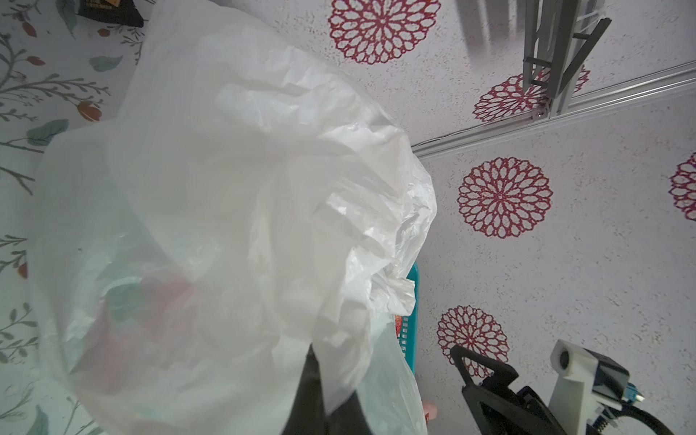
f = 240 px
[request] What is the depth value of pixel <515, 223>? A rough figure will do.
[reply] 0.65 m
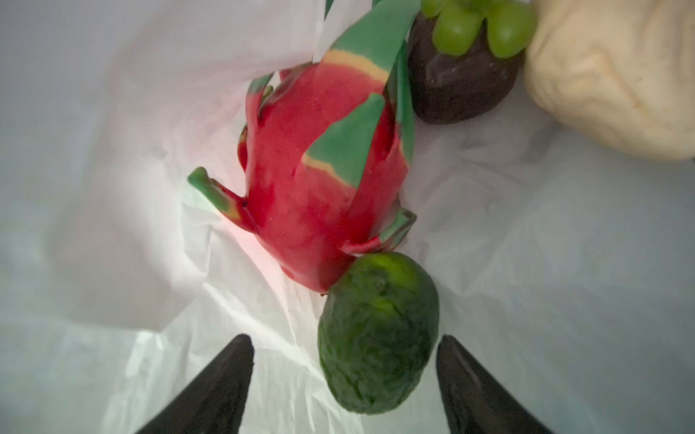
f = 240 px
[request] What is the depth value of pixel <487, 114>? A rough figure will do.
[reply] 0.15 m
